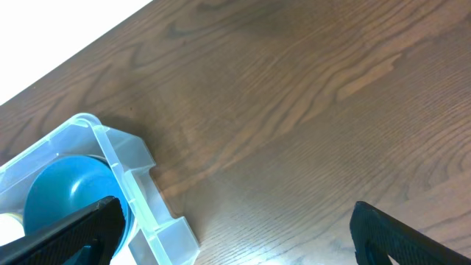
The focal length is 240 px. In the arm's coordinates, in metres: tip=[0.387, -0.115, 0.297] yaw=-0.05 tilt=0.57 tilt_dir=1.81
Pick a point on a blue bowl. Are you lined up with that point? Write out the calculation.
Blue bowl: pixel (76, 181)
Going straight down, the gripper lands at: (266, 174)
Offset right in the picture ≈ -0.303 m
Offset up in the picture ≈ -0.014 m
Picture right, in the arm's axes = (cos(yaw), sin(yaw)) = (cos(-0.05), sin(-0.05)) = (0.999, -0.050)
Picture up, in the arm's axes = (-sin(yaw), cos(yaw)) = (0.050, 0.999)
Move = offset right × picture right + offset up × picture up = -0.303 × (0.999, -0.050) + (-0.014) × (0.050, 0.999) = (-0.303, 0.001) m
Goal = tip + move = (0.387, -0.115) + (-0.303, 0.001) = (0.084, -0.114) m
Length of the move = √((-0.303)² + 0.001²) = 0.303 m
Lined up (within 0.02 m)? 0.303 ≥ 0.02, so no
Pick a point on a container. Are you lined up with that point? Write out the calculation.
Container: pixel (164, 243)
Going straight down, the gripper lands at: (266, 174)
Offset right in the picture ≈ -0.126 m
Offset up in the picture ≈ -0.084 m
Picture right, in the arm's axes = (cos(yaw), sin(yaw)) = (cos(-0.05), sin(-0.05)) = (0.999, -0.050)
Picture up, in the arm's axes = (-sin(yaw), cos(yaw)) = (0.050, 0.999)
Move = offset right × picture right + offset up × picture up = -0.126 × (0.999, -0.050) + (-0.084) × (0.050, 0.999) = (-0.130, -0.078) m
Goal = tip + move = (0.387, -0.115) + (-0.130, -0.078) = (0.257, -0.193) m
Length of the move = √((-0.130)² + (-0.078)²) = 0.152 m
Lined up (within 0.02 m)? 0.152 ≥ 0.02, so no
